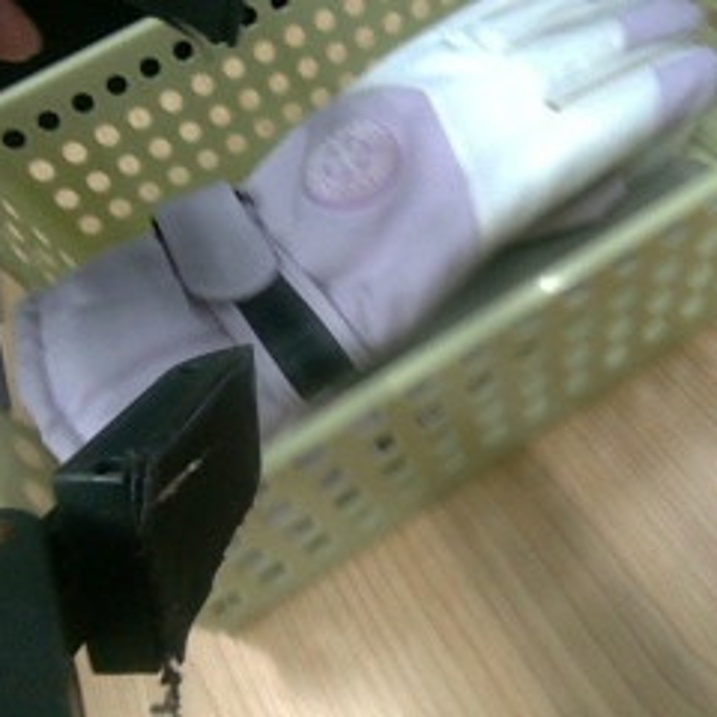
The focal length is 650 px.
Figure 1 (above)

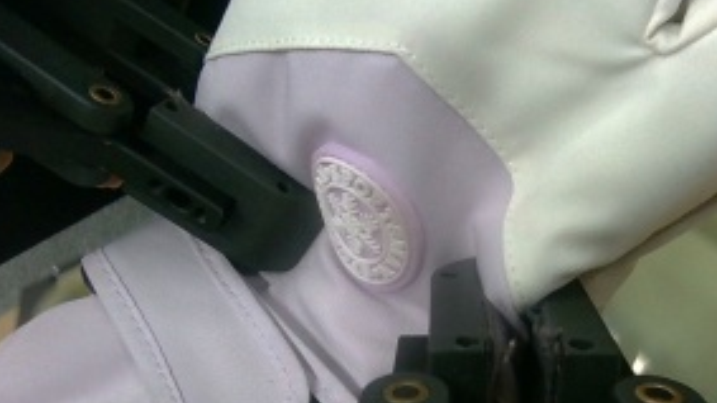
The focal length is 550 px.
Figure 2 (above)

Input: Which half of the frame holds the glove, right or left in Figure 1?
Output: Right
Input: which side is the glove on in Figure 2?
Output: Right
